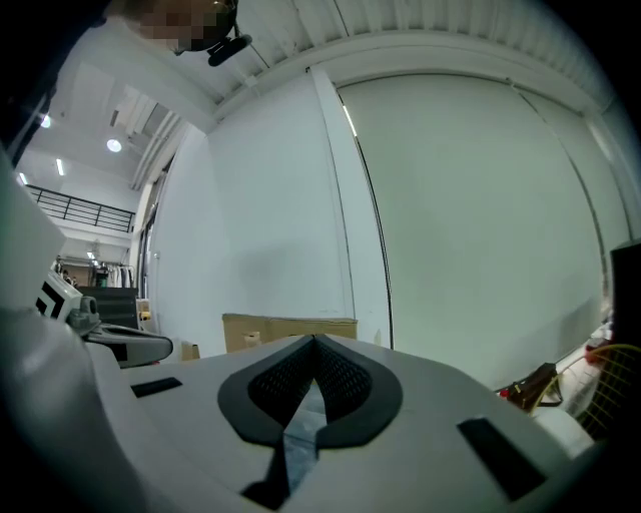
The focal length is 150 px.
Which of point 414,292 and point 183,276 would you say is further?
point 183,276

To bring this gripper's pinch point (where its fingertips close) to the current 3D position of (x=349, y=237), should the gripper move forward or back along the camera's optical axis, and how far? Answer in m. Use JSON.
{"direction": "forward", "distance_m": 0.346}

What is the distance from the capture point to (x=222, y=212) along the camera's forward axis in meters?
0.742

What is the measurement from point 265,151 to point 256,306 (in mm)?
774

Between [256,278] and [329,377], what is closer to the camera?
[329,377]

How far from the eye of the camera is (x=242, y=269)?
63.1 centimetres

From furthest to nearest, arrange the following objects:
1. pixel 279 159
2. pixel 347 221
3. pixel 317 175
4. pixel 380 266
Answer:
pixel 279 159
pixel 317 175
pixel 347 221
pixel 380 266

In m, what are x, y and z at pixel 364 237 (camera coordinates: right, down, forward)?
(0.131, -0.057, 0.434)

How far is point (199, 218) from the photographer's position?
845 millimetres

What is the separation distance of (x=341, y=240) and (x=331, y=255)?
0.059 meters

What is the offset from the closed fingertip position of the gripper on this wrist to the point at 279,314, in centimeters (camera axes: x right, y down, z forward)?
(-14.0, 15.8, 42.7)

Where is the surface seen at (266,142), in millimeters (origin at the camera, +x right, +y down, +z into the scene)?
(-294, -641, 702)

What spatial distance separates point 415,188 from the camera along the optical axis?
0.539 meters

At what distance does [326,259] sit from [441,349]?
0.558 metres

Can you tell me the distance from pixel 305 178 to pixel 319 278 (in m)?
0.400

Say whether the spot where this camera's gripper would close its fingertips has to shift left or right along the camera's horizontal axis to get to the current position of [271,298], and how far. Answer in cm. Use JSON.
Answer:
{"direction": "left", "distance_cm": 17.6}

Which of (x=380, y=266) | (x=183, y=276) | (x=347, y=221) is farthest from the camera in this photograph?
(x=183, y=276)

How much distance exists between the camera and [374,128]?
24.99 inches

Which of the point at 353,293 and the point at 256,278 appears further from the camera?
the point at 256,278

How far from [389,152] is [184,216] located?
1.474m

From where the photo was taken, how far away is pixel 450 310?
0.438 metres

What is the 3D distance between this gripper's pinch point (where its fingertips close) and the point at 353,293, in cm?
34.2

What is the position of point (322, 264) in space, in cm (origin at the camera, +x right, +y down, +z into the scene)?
(0.8, 2.3, 50.2)

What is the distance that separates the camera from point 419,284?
49.5 centimetres

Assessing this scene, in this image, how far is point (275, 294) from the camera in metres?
0.552

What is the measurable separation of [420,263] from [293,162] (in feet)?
2.201

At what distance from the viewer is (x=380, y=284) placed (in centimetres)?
40.0
